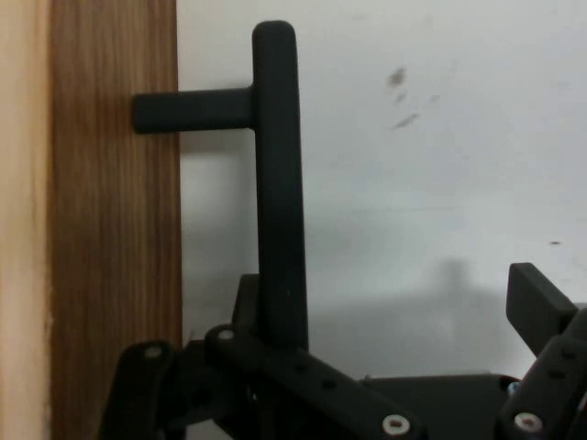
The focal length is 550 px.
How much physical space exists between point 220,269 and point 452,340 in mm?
99

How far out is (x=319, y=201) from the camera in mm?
235

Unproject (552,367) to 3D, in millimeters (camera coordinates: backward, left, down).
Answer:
(-110, -51, 29)

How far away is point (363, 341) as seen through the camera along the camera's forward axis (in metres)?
0.225

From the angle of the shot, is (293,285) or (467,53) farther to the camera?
(467,53)

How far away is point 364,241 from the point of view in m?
0.231

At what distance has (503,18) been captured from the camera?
237 mm

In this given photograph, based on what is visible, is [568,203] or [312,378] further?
[568,203]

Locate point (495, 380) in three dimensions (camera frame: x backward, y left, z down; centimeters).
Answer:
(-11.5, -4.1, 3.3)

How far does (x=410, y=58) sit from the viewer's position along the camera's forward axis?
239 millimetres

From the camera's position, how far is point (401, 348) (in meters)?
0.223

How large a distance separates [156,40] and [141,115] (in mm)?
53

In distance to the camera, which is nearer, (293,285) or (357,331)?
(293,285)

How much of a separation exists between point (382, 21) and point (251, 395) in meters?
0.179

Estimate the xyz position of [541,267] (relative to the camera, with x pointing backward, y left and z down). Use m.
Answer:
(-0.222, -0.098, 0.019)

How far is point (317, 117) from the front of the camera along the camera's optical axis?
0.239m

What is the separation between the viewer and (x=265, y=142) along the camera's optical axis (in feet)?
0.541

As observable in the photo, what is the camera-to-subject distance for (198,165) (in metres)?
0.241

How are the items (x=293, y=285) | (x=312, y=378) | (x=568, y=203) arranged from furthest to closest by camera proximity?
1. (x=568, y=203)
2. (x=293, y=285)
3. (x=312, y=378)

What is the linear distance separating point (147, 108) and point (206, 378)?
0.094 metres

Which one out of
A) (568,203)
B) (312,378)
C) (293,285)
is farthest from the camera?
(568,203)

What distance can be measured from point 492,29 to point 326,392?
0.624 feet

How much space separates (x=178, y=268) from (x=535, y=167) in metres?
0.152
